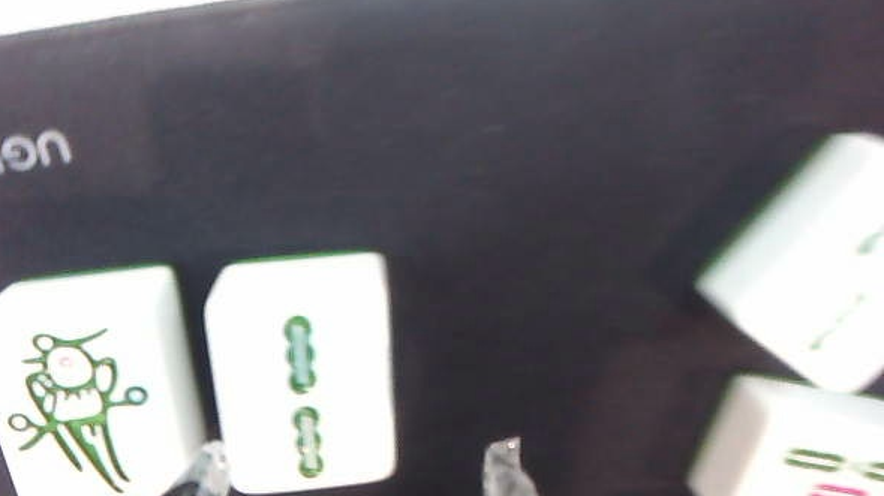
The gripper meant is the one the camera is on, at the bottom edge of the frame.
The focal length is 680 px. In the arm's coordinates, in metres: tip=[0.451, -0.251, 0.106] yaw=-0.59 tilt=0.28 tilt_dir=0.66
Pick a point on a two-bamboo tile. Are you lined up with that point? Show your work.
Two-bamboo tile: at (301, 366)
Spot straight below the gripper: (352, 362)
Gap right in the picture ≈ -0.010 m
Gap up in the picture ≈ -0.001 m
Picture right, in the arm's axes = (cos(yaw), sin(yaw)) = (cos(-0.59), sin(-0.59)) = (0.831, -0.556)
Picture up, in the arm's axes = (-sin(yaw), cos(yaw)) = (0.556, 0.831)
Move = gap right * picture right + gap up * picture up = -0.010 * (0.831, -0.556) + (-0.001) * (0.556, 0.831) = (-0.009, 0.005) m
Goal = tip + move = (0.451, -0.251) + (-0.009, 0.005) = (0.442, -0.246) m
Distance to move = sqrt((-0.009)^2 + 0.005^2) = 0.010 m
Lined up (within 0.02 m)? 0.010 < 0.02, so yes
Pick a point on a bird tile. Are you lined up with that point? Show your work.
Bird tile: at (83, 379)
Spot straight below the gripper: (352, 362)
Gap right in the picture ≈ -0.050 m
Gap up in the picture ≈ -0.003 m
Picture right, in the arm's axes = (cos(yaw), sin(yaw)) = (cos(-0.59), sin(-0.59)) = (0.831, -0.556)
Picture up, in the arm's axes = (-sin(yaw), cos(yaw)) = (0.556, 0.831)
Move = gap right * picture right + gap up * picture up = -0.050 * (0.831, -0.556) + (-0.003) * (0.556, 0.831) = (-0.043, 0.025) m
Goal = tip + move = (0.451, -0.251) + (-0.043, 0.025) = (0.408, -0.226) m
Distance to move = sqrt((-0.043)^2 + 0.025^2) = 0.050 m
Lined up (within 0.02 m)? 0.050 >= 0.02, so no
